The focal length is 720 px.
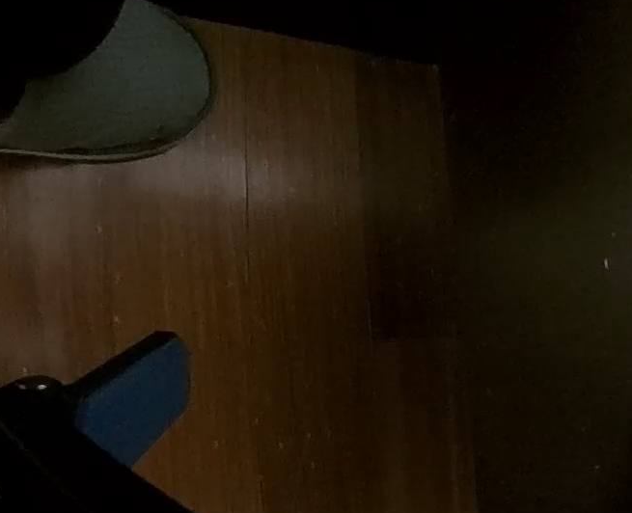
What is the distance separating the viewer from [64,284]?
39.4 cm

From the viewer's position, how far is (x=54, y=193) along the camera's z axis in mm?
398

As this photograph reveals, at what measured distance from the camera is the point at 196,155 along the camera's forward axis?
43.8 centimetres

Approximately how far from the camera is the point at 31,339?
38.1 cm

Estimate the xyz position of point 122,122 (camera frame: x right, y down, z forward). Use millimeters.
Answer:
(-109, -72, 389)

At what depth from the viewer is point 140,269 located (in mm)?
415

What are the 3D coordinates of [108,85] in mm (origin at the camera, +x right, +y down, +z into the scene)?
(-114, -90, 372)

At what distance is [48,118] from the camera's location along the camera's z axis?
0.356 meters

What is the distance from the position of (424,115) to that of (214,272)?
0.197 m

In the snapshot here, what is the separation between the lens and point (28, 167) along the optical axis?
39.2 centimetres

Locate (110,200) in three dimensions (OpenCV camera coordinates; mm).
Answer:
(-121, -31, 412)

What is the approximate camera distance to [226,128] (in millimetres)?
447

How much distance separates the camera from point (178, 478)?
407 mm
